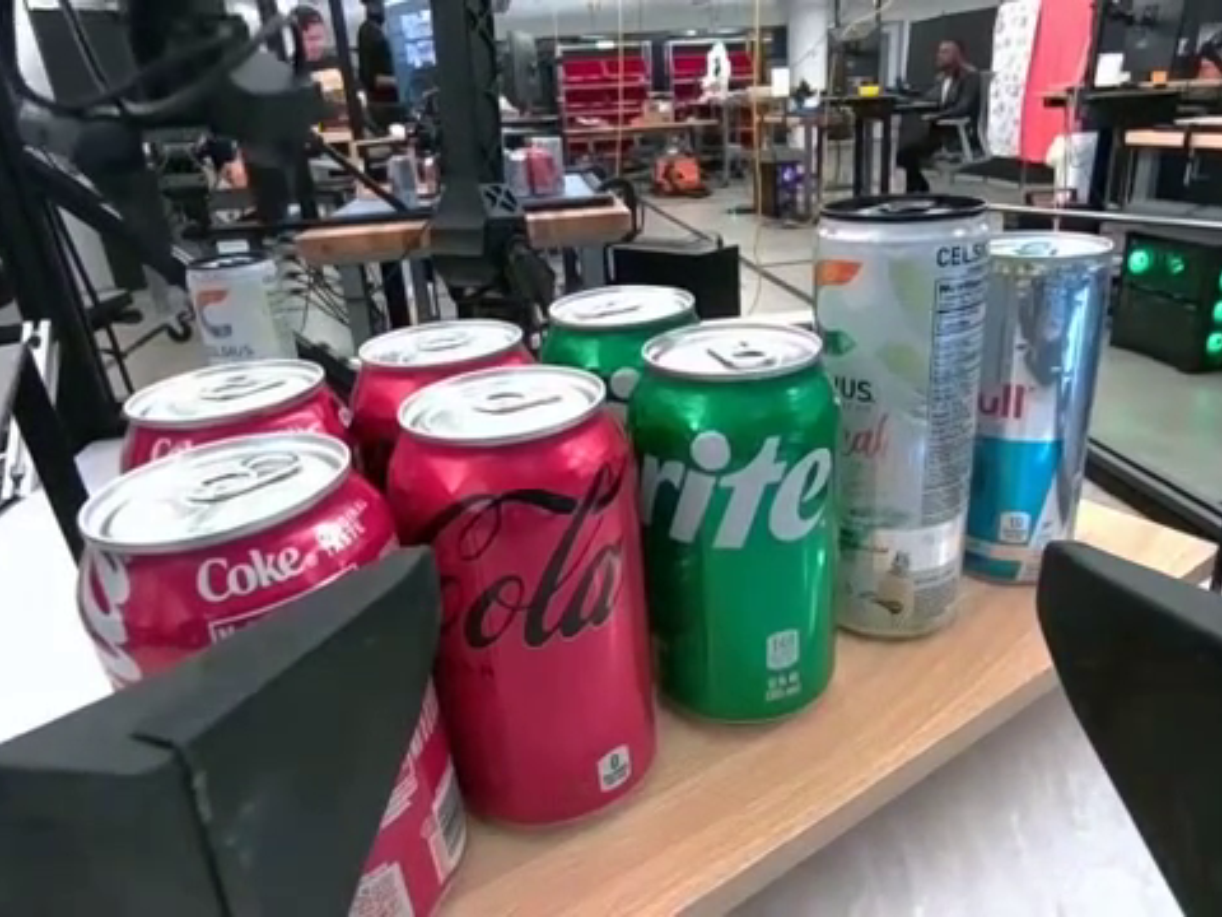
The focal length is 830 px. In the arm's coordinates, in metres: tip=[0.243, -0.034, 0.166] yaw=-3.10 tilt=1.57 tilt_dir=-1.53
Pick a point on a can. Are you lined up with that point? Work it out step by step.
Can: at (734, 408)
Where the gripper would land, going straight down: below the image
Gap right in the image ≈ 0.008 m
Gap up in the image ≈ 0.127 m
Image right, in the arm's axes = (cos(yaw), sin(yaw)) = (cos(-3.10), sin(-3.10)) = (-0.999, -0.042)
Image up, in the arm's axes = (-sin(yaw), cos(yaw)) = (0.042, -0.999)
Move = gap right · image right + gap up · image up = 0.008 · (-0.999, -0.042) + 0.127 · (0.042, -0.999) = (-0.003, -0.127) m
New position = tip + move = (0.243, -0.034) + (-0.003, -0.127) = (0.240, -0.161) m
Length of the move = √((-0.003)² + (-0.127)²) = 0.127 m
Lined up (within 0.02 m)? 0.127 ≥ 0.02, so no
